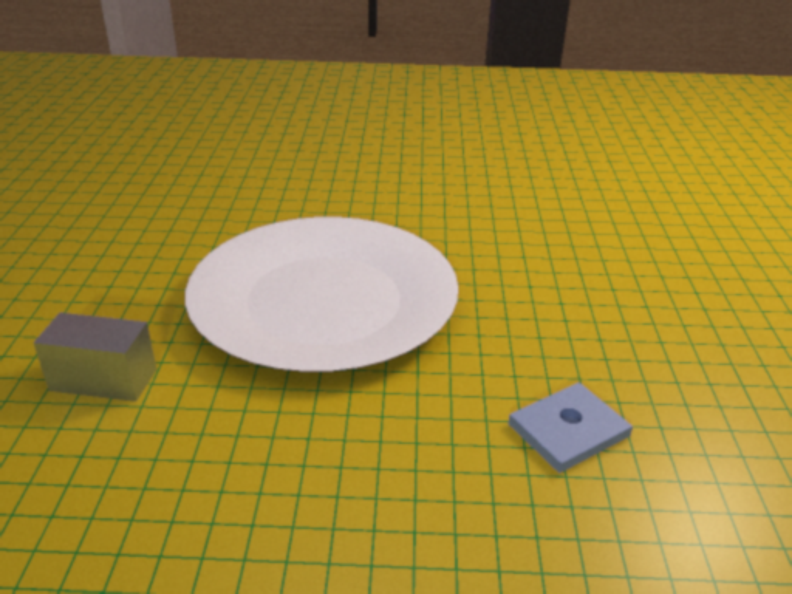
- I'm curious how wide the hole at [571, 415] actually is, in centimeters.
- 1.6 cm
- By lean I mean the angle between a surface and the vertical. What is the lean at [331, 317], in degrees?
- 90°
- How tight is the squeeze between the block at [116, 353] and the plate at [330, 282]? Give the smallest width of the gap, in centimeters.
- 3.7 cm
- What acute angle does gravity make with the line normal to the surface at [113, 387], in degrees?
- 90°
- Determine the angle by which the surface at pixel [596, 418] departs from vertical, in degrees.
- 90°
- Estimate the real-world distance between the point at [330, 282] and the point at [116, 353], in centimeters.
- 20.1 cm
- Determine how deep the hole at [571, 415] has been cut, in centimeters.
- 0.8 cm
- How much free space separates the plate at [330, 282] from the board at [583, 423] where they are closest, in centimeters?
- 8.7 cm
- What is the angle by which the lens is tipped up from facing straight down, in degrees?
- 55°
